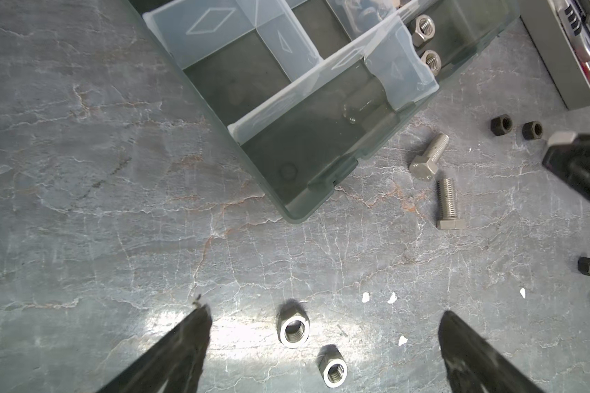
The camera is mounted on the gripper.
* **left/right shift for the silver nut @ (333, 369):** right 0.010 m
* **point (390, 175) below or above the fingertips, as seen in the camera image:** above
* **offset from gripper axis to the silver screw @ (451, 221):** right 0.127 m / down 0.041 m
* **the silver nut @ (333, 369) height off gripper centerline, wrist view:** down 0.131 m
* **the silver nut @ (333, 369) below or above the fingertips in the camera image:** below
